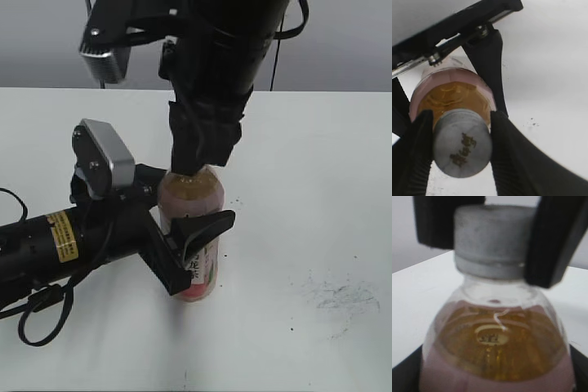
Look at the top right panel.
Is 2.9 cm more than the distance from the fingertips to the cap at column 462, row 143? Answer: Yes
